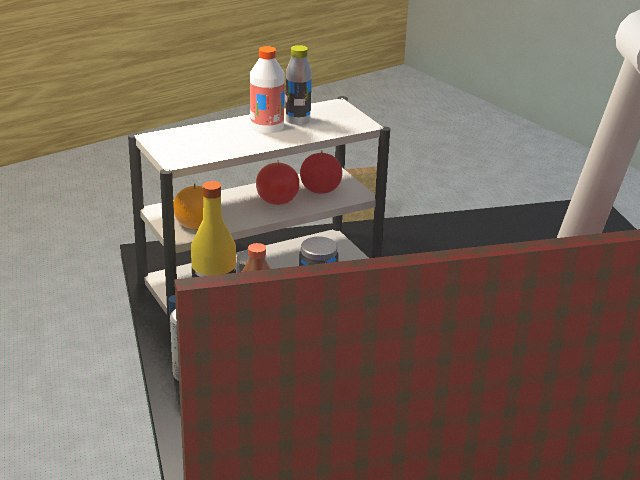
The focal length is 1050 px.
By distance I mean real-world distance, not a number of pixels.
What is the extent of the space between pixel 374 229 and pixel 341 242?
135 millimetres

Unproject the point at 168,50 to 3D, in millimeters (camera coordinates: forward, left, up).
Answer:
(4606, 662, 828)

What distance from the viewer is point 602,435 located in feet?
3.84

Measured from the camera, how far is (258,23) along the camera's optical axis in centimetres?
484.2

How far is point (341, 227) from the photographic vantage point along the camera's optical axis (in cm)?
219.2

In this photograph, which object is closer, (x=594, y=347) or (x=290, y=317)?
(x=290, y=317)

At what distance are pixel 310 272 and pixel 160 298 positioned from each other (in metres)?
1.02

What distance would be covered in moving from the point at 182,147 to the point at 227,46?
3.04 m

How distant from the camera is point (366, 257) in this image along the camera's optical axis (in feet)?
6.89

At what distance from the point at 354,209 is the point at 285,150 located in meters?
0.21

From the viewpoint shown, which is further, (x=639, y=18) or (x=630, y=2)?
(x=630, y=2)

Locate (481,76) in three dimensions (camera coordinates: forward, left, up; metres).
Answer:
(5.095, -0.781, 0.791)

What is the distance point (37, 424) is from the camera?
2.95 m

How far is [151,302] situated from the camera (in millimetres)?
1965

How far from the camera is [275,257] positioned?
2.09m

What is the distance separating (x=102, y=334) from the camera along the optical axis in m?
3.34

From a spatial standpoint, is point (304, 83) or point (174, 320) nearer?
point (174, 320)
